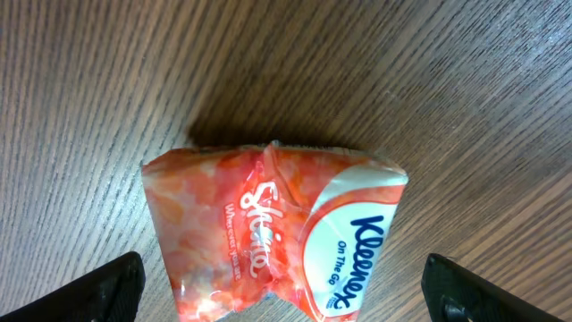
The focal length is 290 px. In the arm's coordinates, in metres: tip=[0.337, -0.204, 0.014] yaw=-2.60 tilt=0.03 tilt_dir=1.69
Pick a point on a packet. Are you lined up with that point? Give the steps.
Packet: pixel (273, 214)
Going straight down, the gripper lands at: (282, 266)
Gap right in the image ~ -0.003 m
Gap up in the image ~ 0.022 m
Image right, in the arm's axes = (cos(yaw), sin(yaw)) = (cos(-2.60), sin(-2.60)) = (-0.857, -0.516)
Image up, in the arm's axes = (-sin(yaw), cos(yaw)) = (0.516, -0.857)
Move = gap right * image right + gap up * image up = -0.003 * (-0.857, -0.516) + 0.022 * (0.516, -0.857) = (0.014, -0.017) m
Target = tip + move = (0.337, -0.204) + (0.014, -0.017) = (0.351, -0.221) m
Distance to move = sqrt(0.014**2 + (-0.017)**2) = 0.022 m
Lined up (within 0.02 m)? 0.022 >= 0.02, so no
